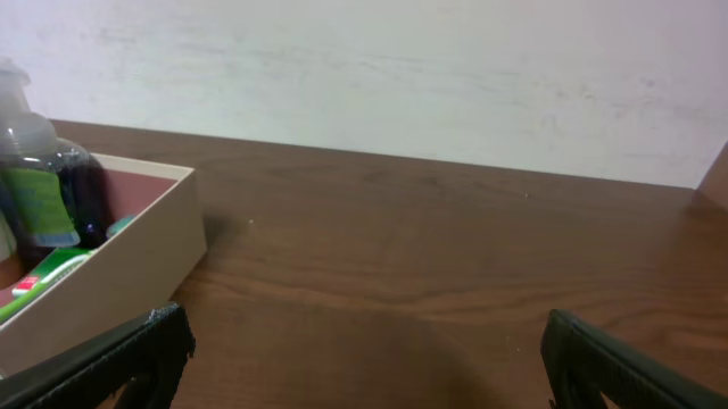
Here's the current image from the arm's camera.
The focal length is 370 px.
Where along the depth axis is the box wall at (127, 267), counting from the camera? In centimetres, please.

Its depth is about 24.9 centimetres.

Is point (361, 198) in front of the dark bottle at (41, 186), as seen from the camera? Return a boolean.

false

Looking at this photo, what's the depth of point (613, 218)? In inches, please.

Its depth is about 19.8 inches.

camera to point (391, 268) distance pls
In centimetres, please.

It's roughly 37.3 centimetres from the lens.

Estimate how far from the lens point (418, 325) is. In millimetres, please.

Depth: 312 millimetres.

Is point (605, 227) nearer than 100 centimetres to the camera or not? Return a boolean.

true

